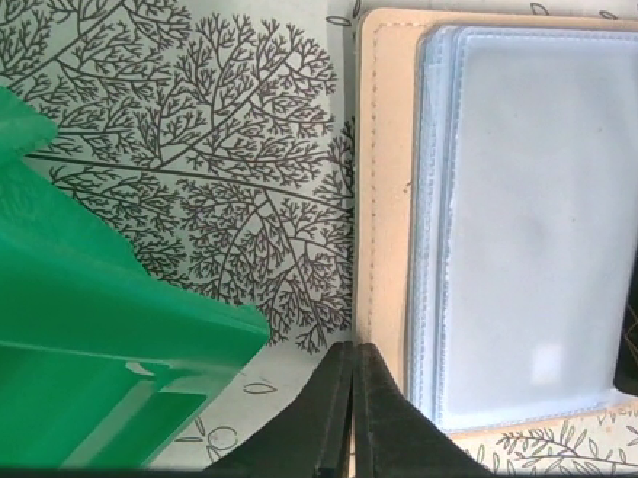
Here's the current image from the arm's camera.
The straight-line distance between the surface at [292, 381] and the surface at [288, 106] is 6.3 cm.
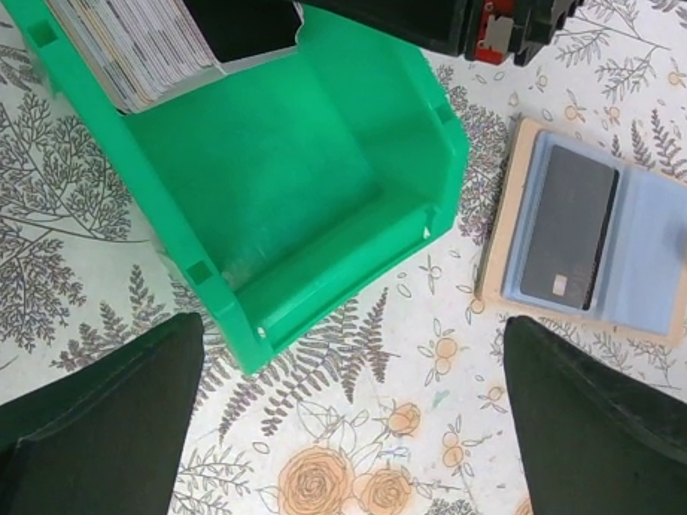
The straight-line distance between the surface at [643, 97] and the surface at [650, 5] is 5.8 cm.
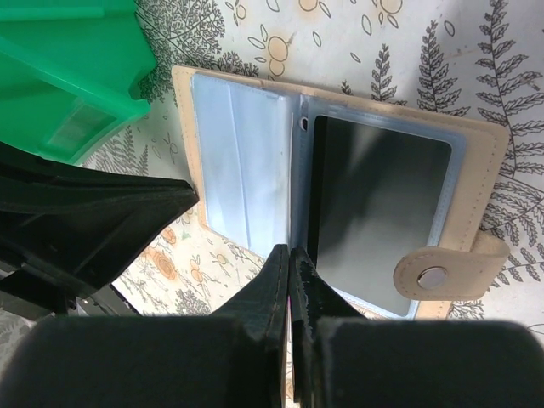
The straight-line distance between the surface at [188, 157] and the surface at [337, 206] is 10.4 cm.
